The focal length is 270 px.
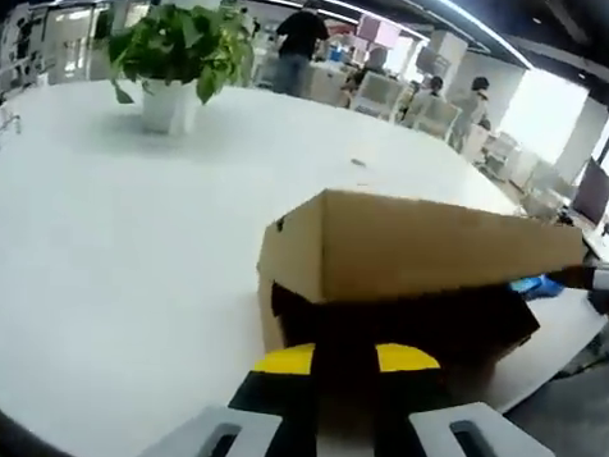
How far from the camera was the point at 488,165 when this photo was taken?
3880 mm

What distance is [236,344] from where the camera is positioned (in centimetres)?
24.2

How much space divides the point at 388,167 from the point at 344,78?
2650 millimetres

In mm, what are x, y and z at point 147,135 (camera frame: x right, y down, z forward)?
(-371, -209, 523)

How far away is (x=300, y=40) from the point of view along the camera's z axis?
7.652 ft

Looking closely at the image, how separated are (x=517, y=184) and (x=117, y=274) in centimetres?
548.7

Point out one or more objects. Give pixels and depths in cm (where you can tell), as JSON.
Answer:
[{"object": "potted plant", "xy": [173, 60], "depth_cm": 40.1}, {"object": "white table", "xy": [94, 252]}, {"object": "brown cardboard shoe box", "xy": [298, 327]}]

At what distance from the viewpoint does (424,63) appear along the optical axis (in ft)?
9.530

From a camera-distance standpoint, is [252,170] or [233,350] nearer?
[233,350]

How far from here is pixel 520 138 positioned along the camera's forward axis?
3.777 meters

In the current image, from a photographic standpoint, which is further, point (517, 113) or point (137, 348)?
point (517, 113)

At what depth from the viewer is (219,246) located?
0.336 m

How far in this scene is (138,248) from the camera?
295 mm

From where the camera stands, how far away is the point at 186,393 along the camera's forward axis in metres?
0.190

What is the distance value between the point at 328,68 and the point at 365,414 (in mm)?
3252

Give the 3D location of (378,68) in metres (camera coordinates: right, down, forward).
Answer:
(0.708, -1.667, 2.375)

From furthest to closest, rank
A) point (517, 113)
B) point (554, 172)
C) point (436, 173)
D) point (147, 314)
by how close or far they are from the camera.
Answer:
point (517, 113), point (554, 172), point (436, 173), point (147, 314)

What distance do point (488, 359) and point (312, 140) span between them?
642 mm
